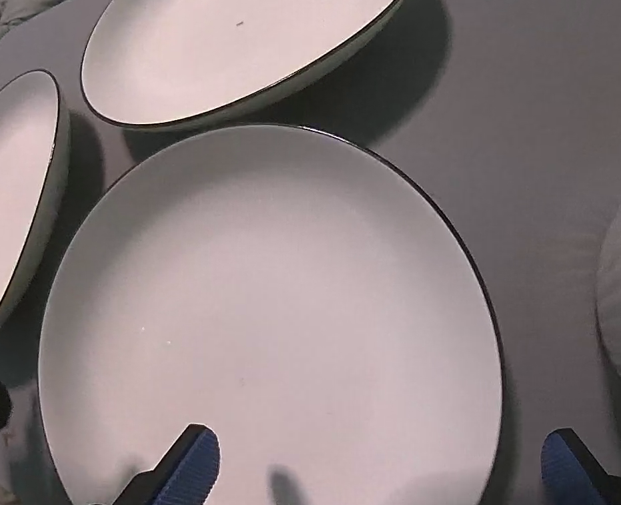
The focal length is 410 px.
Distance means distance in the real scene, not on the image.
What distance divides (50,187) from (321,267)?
0.12m

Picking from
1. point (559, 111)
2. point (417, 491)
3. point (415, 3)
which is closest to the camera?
point (417, 491)

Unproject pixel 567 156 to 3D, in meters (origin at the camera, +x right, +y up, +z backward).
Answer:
(0.087, 0.037, -0.122)

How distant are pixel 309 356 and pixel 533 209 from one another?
0.09 m

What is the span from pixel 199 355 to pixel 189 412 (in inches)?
0.82

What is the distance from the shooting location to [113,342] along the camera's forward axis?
0.15 m

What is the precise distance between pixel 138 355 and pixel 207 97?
0.10 m

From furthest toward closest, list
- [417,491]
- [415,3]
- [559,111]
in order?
[415,3] → [559,111] → [417,491]

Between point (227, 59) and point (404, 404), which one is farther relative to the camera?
point (227, 59)

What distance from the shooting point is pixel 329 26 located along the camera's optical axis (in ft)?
0.49

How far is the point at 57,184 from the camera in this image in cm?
15.0

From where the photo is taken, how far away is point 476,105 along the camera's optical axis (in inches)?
5.28

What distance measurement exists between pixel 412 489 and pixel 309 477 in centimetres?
3.3

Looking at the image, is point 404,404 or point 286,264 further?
point 286,264

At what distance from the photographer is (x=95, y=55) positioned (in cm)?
15.1

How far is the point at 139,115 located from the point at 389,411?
0.14 metres

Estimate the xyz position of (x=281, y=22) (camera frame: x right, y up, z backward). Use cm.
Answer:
(-1.6, 9.8, -15.6)

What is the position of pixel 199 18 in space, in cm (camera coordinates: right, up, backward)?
(-5.6, 11.2, -16.9)

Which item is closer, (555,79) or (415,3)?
(555,79)

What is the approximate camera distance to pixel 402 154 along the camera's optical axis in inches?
5.35

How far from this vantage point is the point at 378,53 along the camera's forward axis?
0.15 m

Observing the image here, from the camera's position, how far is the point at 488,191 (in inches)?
4.97

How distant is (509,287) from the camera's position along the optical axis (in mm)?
118
